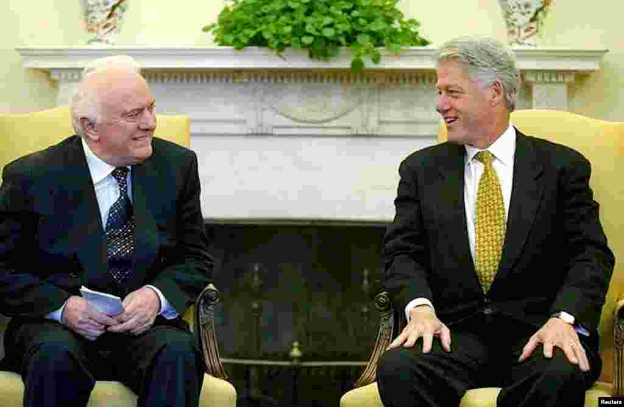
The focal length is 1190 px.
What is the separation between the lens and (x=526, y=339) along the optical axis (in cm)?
329

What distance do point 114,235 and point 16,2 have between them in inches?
95.1

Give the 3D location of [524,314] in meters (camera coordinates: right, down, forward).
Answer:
(0.59, 0.31, 3.32)

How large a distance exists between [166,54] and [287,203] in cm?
85

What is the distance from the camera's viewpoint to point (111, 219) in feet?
11.2

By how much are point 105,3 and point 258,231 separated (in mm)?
1220

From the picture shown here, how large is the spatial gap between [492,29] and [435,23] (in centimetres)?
27

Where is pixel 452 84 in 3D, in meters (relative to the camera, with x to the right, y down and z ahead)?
(0.40, -0.34, 3.42)

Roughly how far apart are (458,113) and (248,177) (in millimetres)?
2019

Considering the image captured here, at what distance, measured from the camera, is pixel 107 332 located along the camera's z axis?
3287mm

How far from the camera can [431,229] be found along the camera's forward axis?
3412 mm

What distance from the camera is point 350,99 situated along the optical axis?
17.3ft

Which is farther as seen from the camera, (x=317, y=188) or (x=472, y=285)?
(x=317, y=188)

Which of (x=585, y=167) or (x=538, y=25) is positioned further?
(x=538, y=25)

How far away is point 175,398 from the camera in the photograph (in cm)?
306

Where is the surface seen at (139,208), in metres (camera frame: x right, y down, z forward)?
(-0.49, 0.01, 3.41)

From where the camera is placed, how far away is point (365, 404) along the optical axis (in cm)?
317

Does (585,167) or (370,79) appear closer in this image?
(585,167)

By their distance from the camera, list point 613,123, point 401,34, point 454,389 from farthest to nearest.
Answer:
point 401,34, point 613,123, point 454,389

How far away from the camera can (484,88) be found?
343 cm

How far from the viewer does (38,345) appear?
3.10 m

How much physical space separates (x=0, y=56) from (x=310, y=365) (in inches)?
78.5

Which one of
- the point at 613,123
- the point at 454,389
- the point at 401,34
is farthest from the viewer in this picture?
the point at 401,34
